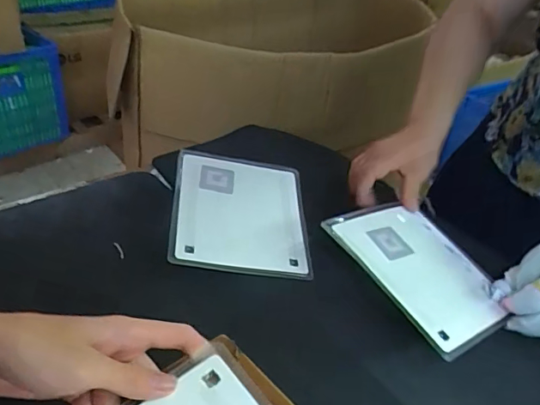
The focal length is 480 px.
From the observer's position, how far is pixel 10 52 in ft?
5.21

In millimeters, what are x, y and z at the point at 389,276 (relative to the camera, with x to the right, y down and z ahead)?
(114, 71, 463)

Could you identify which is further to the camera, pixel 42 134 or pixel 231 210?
pixel 42 134

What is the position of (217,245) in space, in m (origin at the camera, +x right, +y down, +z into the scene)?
(-0.055, 0.046, 0.497)

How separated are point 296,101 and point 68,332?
0.61 m

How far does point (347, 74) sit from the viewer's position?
0.77 meters

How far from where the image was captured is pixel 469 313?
459mm

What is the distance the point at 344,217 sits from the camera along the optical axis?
1.670 ft

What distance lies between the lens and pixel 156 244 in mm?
536

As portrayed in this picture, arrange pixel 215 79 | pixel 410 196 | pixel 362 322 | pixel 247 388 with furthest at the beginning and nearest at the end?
pixel 215 79 > pixel 410 196 > pixel 362 322 > pixel 247 388

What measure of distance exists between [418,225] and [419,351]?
0.505ft

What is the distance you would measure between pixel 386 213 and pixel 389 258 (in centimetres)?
7.1

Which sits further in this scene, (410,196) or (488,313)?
(410,196)

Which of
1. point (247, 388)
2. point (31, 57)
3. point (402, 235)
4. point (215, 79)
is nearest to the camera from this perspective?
point (247, 388)

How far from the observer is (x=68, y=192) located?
621 millimetres

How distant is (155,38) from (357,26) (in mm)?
663

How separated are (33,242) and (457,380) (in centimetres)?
47.0

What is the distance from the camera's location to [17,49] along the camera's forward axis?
161.6cm

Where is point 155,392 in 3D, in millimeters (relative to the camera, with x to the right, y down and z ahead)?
(-73, 122, 300)

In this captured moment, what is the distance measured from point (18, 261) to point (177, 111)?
17.79 inches

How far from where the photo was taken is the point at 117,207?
58.6cm

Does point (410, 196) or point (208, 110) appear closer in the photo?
point (410, 196)

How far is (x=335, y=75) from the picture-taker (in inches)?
30.40
